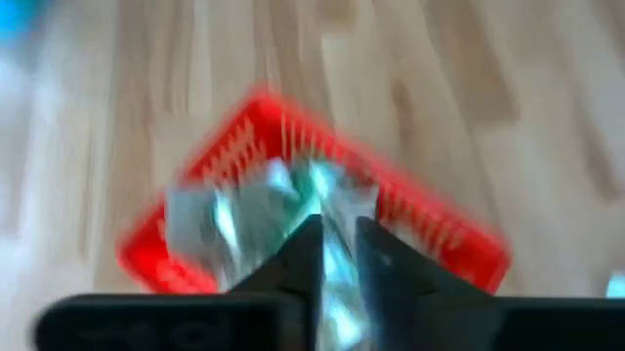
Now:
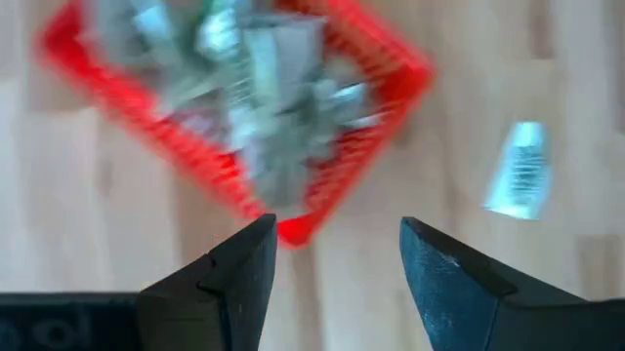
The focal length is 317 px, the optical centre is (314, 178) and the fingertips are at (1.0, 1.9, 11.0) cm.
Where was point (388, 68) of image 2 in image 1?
[452, 245]
